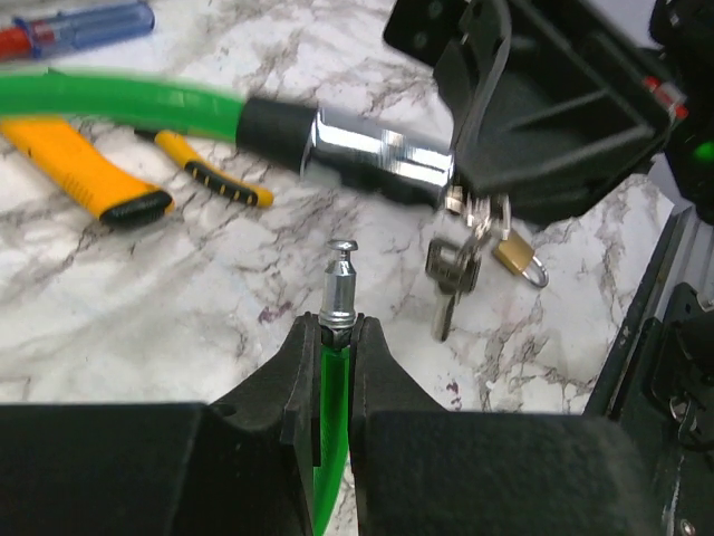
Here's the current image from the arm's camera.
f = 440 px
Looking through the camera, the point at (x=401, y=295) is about 32 cm away.
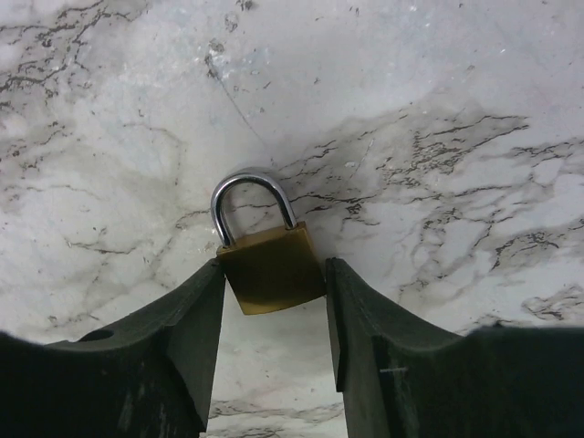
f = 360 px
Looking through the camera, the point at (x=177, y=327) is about 8 cm away.
